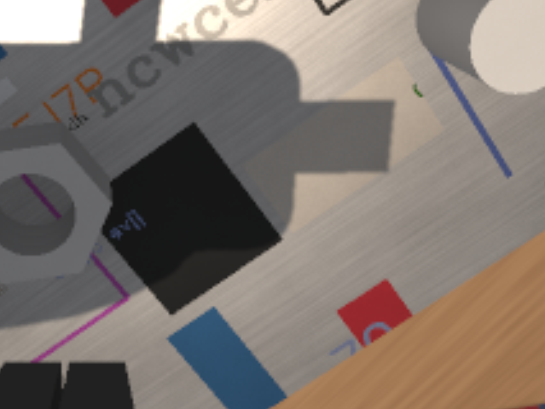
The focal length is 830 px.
the depth at the nut at pixel (19, 239)? Give it in centimetres. Answer in JSON. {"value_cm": 23.0}
Estimate how far from the lens the cylinder at pixel (500, 26) is. Give it in centimetres. Answer in JSON. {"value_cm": 21.0}
How much distance lies between the cylinder at pixel (500, 26) and the nut at pixel (19, 239), point to point? Give it in centimetres. Answer in JSON. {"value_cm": 13.9}
